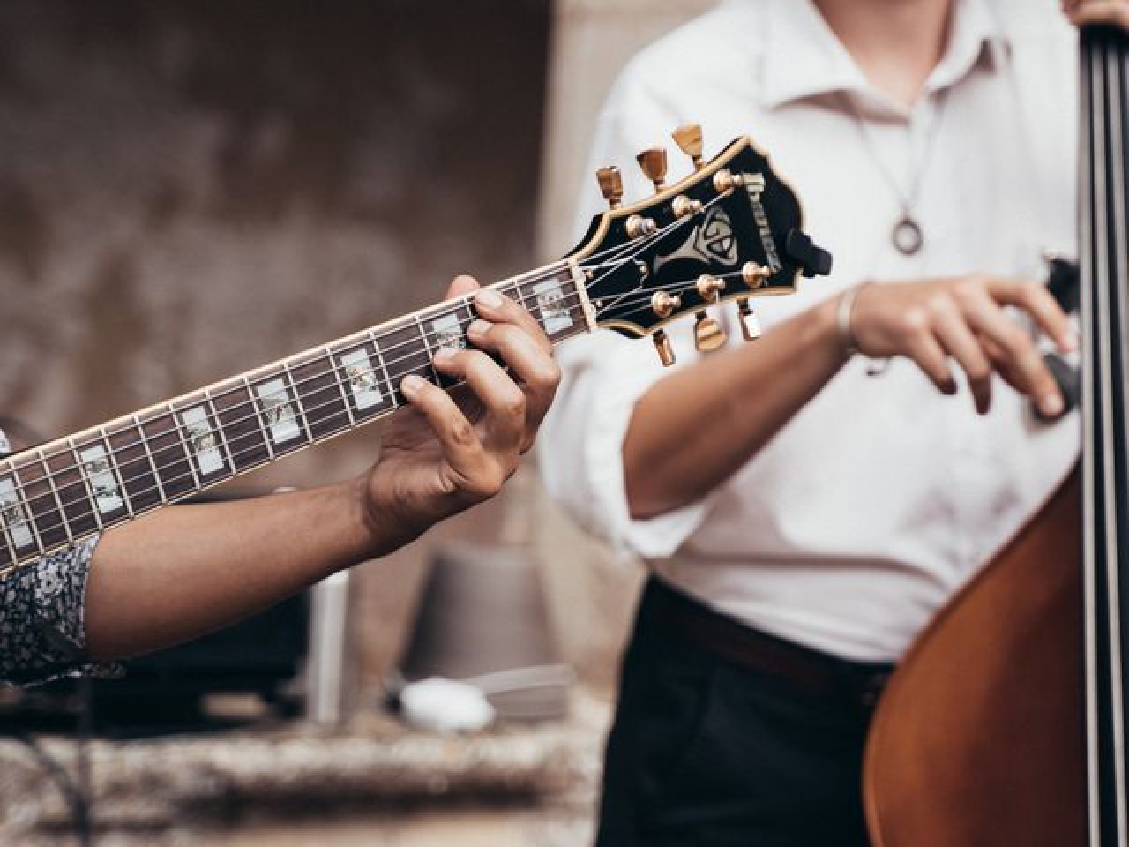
What is the real-world size of the silver bracelet at its longest? Use a full sentence.
In real life, the silver bracelet is about 0.06 metres long.
What's the as-the-crow-flies distance from the pendant necklace at pixel (918, 168) to the silver bracelet at pixel (845, 318)? Use a full sentence.
Going straight from the pendant necklace at pixel (918, 168) to the silver bracelet at pixel (845, 318) covers 0.29 metres.
